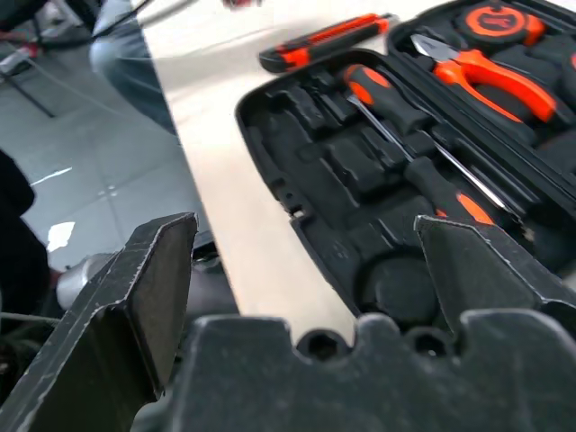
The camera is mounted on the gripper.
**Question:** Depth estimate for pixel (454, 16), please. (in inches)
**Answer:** 12.8 in

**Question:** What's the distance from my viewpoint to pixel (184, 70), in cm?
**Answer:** 39.1 cm

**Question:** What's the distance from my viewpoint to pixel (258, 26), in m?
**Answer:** 0.415 m

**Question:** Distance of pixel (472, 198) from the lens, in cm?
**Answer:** 22.6 cm

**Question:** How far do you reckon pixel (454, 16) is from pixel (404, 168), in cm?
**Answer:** 18.5 cm

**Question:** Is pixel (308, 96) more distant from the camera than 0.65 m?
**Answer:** no

